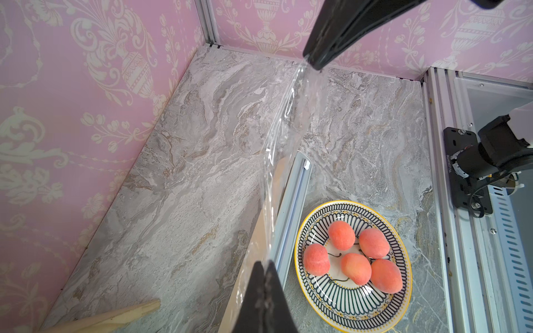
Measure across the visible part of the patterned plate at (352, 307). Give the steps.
Actual size ≈ 20.7 cm
Edges: (295, 266), (410, 266)
Apparent size = 410 − 295 = 115 px
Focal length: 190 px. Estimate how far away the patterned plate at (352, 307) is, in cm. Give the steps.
Distance from the camera = focal length × actual size ÷ apparent size = 190 × 20.7 ÷ 115 = 34.2 cm
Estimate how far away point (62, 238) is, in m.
0.35
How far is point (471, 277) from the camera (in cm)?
35.8
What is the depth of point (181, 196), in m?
0.43
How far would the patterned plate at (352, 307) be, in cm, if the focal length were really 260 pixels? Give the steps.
Distance from the camera = focal length × actual size ÷ apparent size = 260 × 20.7 ÷ 115 = 46.8 cm
